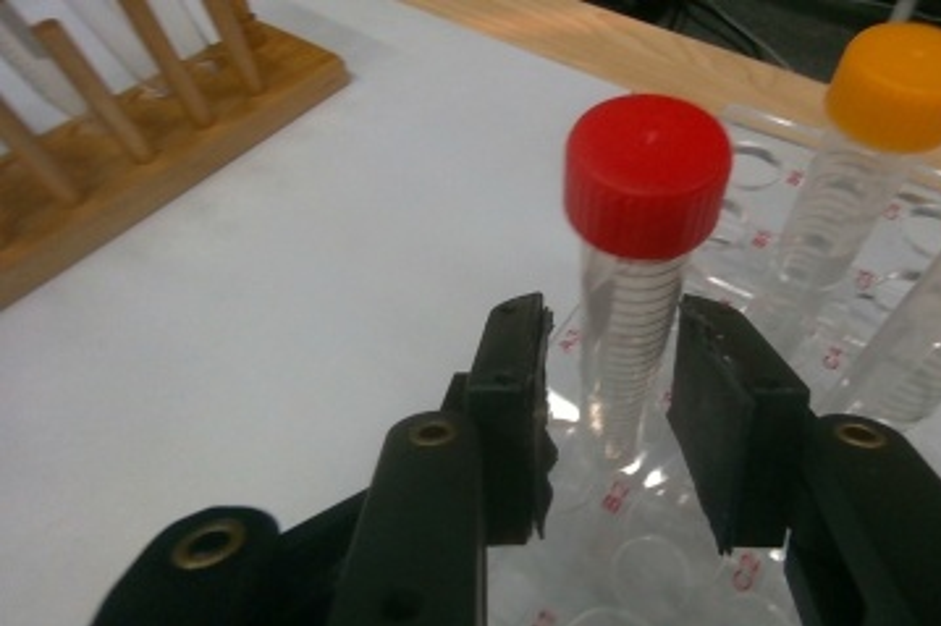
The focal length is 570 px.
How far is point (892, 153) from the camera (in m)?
0.093
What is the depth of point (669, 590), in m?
0.151
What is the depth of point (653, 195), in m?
0.065
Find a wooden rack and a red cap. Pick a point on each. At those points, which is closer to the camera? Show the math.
Wooden rack: at (90, 176), depth: about 23.7 cm
Red cap: at (651, 155), depth: about 6.7 cm
Depths: 6.7 < 23.7
Closer to the camera: red cap
